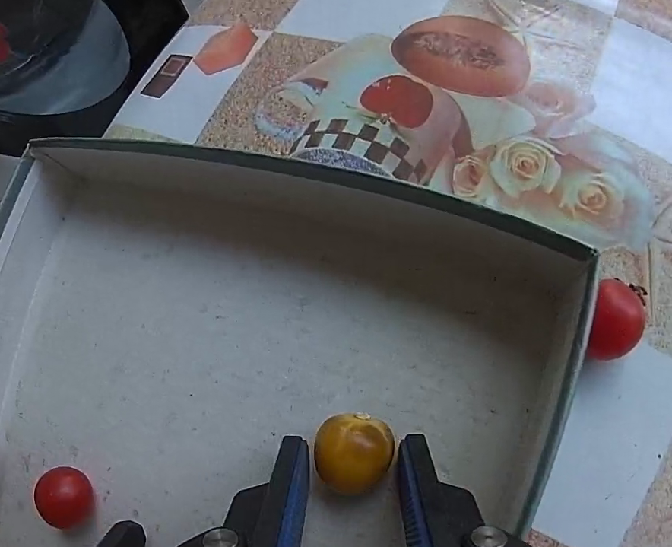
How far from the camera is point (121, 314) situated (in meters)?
0.160

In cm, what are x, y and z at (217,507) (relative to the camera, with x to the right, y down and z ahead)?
(-3.8, 7.2, 13.0)

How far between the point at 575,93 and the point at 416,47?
62 millimetres

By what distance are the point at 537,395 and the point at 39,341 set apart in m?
0.190

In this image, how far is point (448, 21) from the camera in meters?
0.165

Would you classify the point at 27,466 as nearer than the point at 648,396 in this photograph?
No

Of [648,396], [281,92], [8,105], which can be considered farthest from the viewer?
[8,105]

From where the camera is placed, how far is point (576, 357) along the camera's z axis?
0.090m

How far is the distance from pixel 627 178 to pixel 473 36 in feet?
0.260

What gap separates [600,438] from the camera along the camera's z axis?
111 millimetres

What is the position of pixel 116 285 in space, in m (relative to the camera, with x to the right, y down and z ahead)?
(-0.083, 0.003, 0.164)

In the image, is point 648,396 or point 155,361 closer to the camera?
point 648,396

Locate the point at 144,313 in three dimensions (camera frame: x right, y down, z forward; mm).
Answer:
(-68, 13, 157)

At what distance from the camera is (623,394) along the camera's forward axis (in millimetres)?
113

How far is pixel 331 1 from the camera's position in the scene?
7.30 inches

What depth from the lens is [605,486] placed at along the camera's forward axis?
0.348 feet

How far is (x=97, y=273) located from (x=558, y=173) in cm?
17.1

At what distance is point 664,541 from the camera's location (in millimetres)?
95

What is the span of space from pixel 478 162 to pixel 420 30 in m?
0.067

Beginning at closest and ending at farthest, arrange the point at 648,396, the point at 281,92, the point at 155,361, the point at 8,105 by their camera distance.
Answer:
the point at 648,396 < the point at 155,361 < the point at 281,92 < the point at 8,105

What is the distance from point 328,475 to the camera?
4.29 inches

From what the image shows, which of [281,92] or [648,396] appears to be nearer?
[648,396]

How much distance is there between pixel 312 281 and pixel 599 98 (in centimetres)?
12.1
